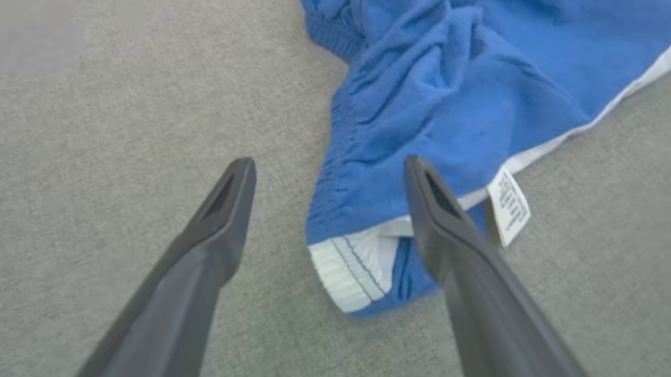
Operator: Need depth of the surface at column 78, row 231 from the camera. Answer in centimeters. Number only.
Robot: 16
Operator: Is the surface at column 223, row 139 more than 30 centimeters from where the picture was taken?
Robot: no
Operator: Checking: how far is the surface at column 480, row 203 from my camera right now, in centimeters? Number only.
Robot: 15
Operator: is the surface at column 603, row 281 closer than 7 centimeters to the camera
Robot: no
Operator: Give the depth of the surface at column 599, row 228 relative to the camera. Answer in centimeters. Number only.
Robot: 17
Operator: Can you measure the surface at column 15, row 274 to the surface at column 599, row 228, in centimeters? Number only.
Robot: 26
